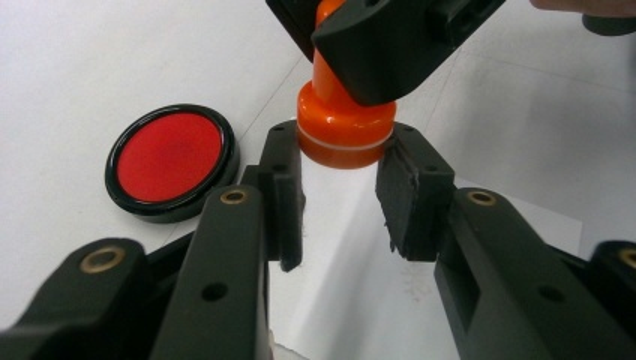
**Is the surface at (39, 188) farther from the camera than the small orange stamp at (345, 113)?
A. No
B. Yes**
B

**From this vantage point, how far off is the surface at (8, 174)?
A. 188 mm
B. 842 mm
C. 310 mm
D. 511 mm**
A

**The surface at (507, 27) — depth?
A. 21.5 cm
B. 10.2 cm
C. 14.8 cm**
A

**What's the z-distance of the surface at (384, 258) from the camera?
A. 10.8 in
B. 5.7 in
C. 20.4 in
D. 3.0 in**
B

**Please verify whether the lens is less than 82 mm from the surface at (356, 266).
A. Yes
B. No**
B

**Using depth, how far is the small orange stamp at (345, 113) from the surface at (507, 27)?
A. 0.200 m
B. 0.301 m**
A

